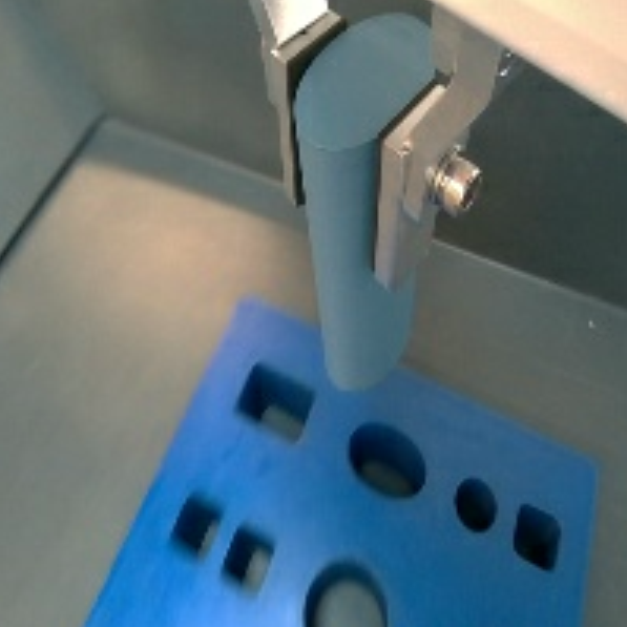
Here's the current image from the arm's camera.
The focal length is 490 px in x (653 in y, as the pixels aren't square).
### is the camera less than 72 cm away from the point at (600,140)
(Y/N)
Y.

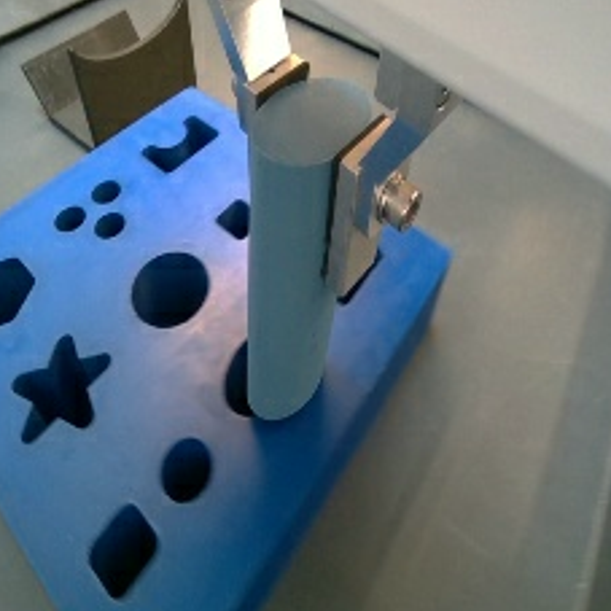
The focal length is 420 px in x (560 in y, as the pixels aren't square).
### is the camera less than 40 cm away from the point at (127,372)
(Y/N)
Y.

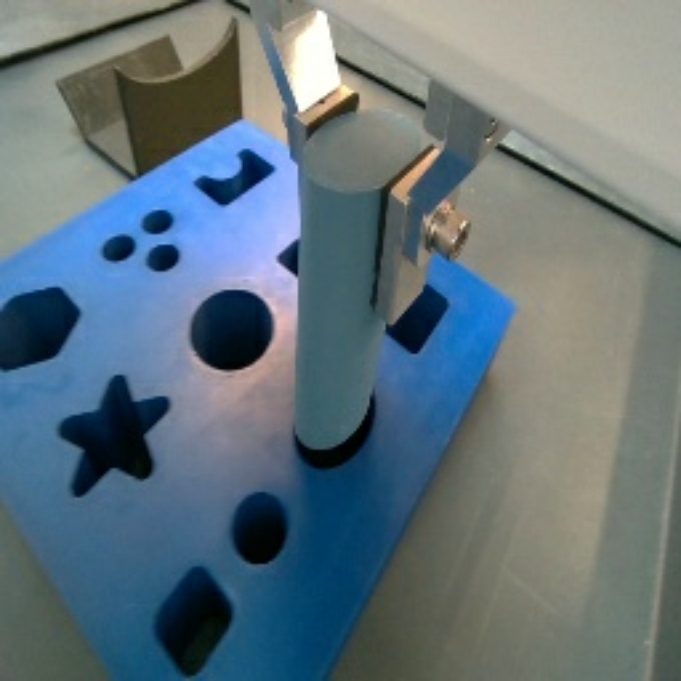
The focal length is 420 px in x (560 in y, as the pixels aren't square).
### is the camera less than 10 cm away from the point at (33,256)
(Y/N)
N.

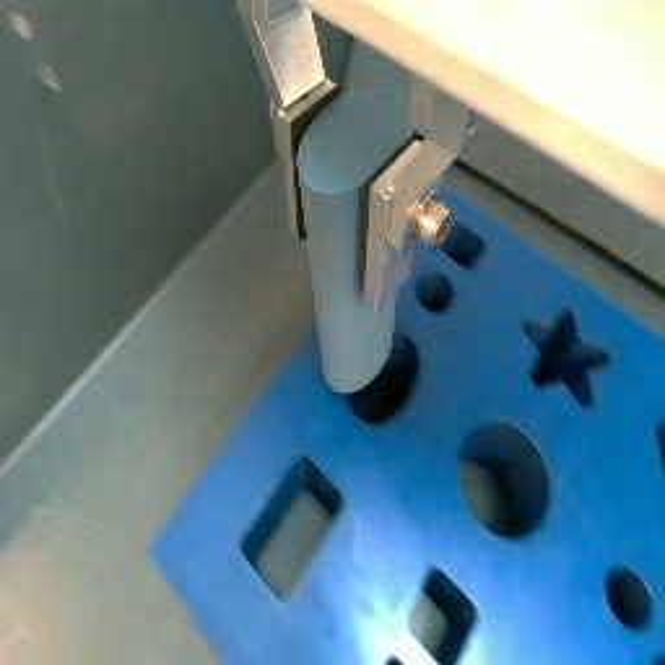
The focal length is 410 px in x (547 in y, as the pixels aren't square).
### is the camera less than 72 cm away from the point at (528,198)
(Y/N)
Y.

